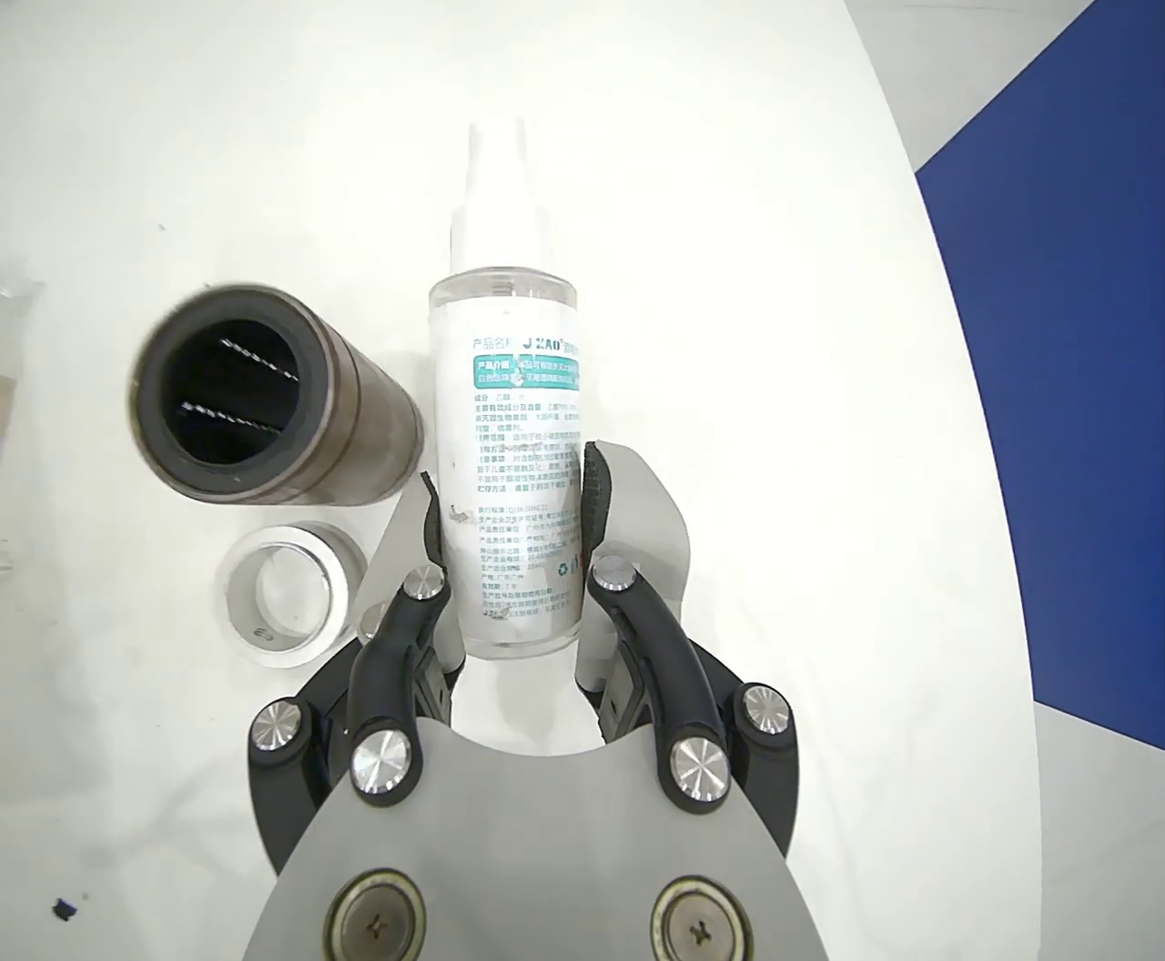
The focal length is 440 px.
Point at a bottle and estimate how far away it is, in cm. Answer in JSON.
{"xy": [503, 321], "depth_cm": 9.3}
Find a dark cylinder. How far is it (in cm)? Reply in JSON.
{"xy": [252, 401], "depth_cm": 12.7}
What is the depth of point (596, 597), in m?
0.078
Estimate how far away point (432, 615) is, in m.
0.077
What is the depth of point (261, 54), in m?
0.184
